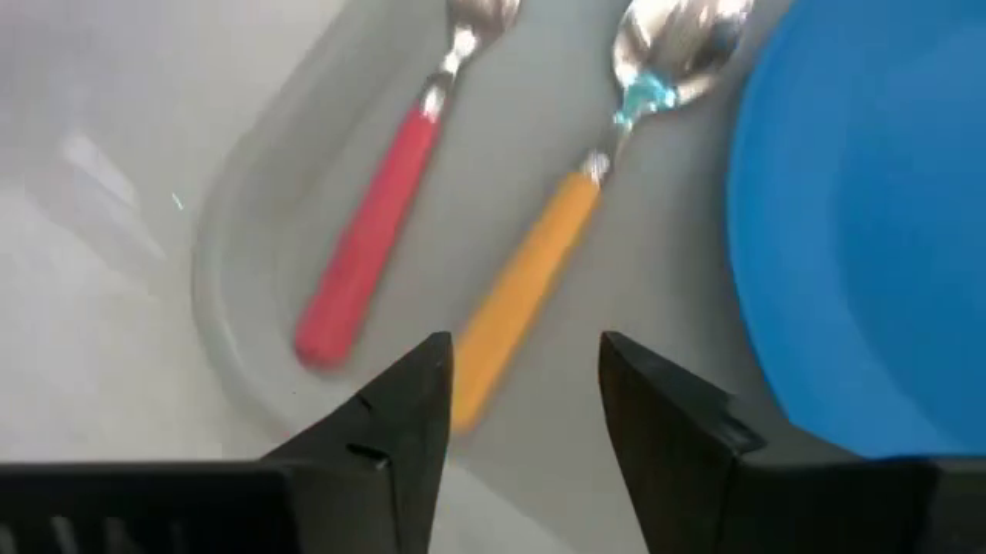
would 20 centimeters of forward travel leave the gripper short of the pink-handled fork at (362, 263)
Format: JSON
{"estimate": false}
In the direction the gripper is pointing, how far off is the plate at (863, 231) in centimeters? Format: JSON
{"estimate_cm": 5.5}
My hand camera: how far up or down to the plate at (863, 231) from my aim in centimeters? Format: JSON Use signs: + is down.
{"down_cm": -1.3}
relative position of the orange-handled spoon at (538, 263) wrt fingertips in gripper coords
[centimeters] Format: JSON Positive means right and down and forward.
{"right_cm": 0.5, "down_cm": -0.1, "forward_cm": 5.7}
